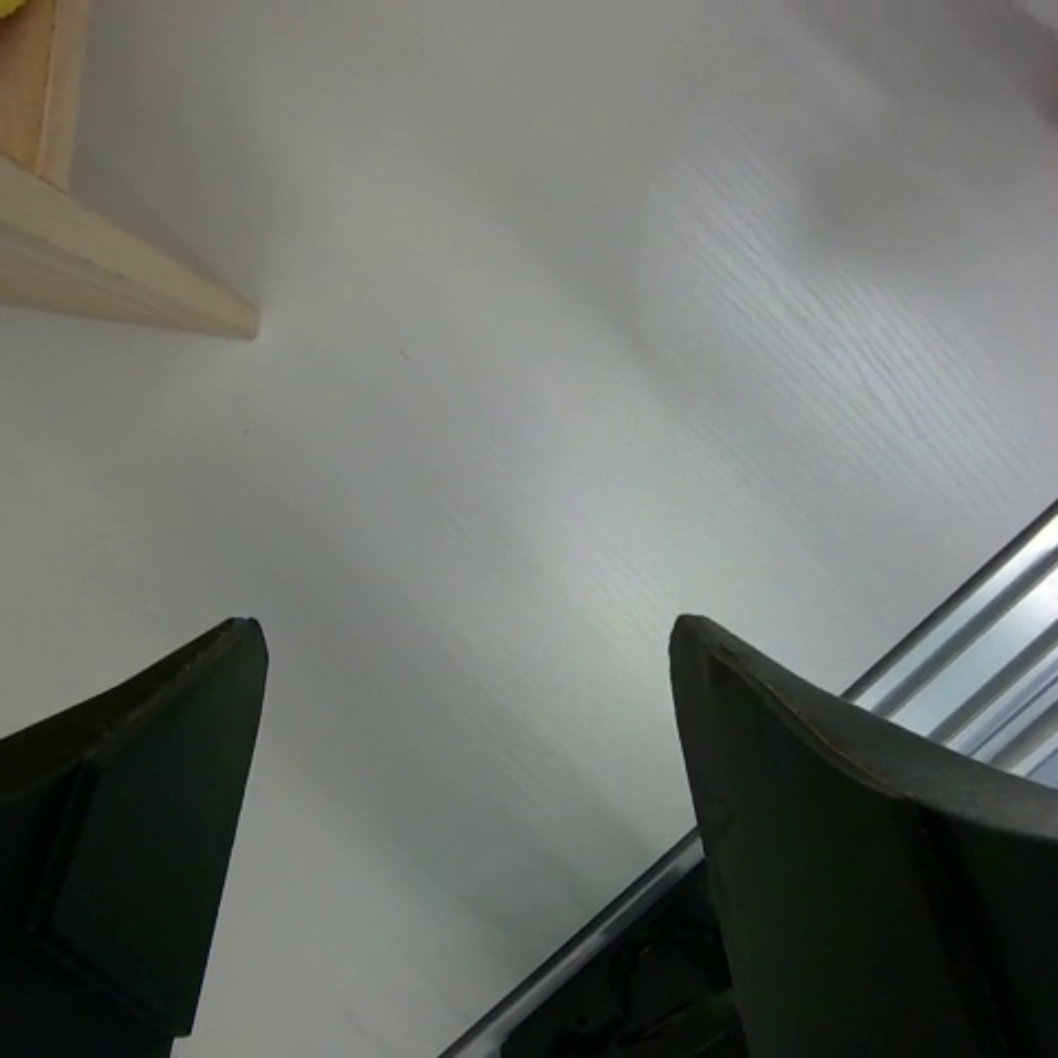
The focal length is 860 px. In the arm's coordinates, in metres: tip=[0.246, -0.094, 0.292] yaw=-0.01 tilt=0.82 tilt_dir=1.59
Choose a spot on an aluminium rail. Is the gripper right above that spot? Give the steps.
Aluminium rail: at (1043, 616)
Spot straight below the gripper: (492, 539)
Error right in the image: about 0.273 m
Error up in the image: about -0.039 m
Image right, in the arm's axes = (cos(yaw), sin(yaw)) = (cos(-0.01), sin(-0.01)) = (1.000, -0.010)
Image up, in the arm's axes = (-sin(yaw), cos(yaw)) = (0.010, 1.000)
Move = error right * image right + error up * image up = 0.273 * (1.000, -0.010) + (-0.039) * (0.010, 1.000) = (0.273, -0.042) m
Target = tip + move = (0.246, -0.094) + (0.273, -0.042) = (0.519, -0.136) m
Length of the move = sqrt(0.273^2 + (-0.042)^2) = 0.276 m
Lined up (within 0.02 m)? 0.276 >= 0.02, so no
